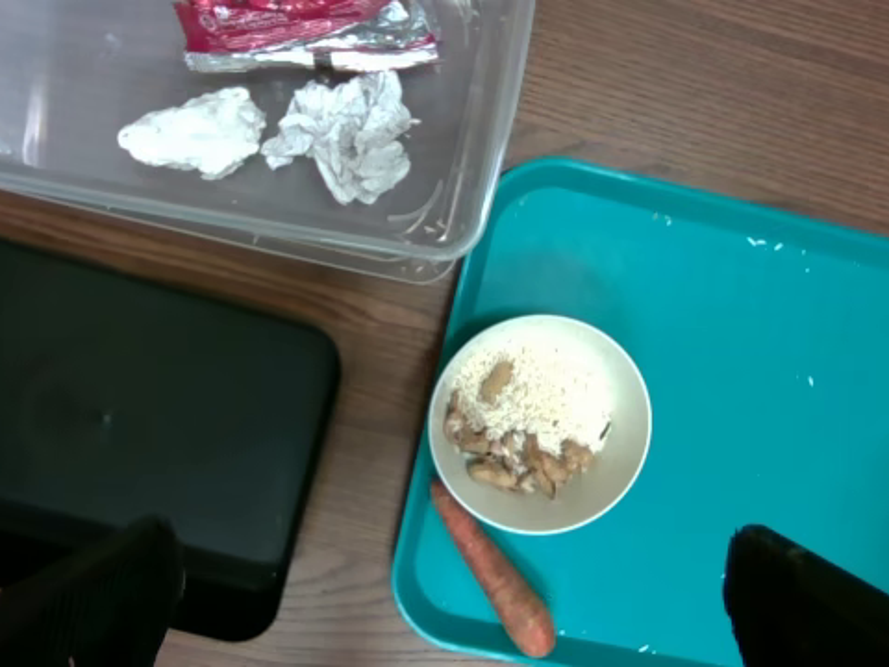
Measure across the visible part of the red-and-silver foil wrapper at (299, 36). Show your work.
True span ≈ 12.3 cm
Endpoints: (186, 36), (434, 36)
Span in the image = 434 - 186 = 248 px
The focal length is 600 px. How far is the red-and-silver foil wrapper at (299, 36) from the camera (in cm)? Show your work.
Distance = focal length · true span / span in the image = 600 · 12.3 / 248 = 29.8 cm
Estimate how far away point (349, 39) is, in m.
0.30
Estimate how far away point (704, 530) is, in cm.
38.0
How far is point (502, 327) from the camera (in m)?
0.34
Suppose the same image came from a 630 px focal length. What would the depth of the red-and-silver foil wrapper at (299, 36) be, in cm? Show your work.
Distance = focal length · true span / span in the image = 630 · 12.3 / 248 = 31.2 cm
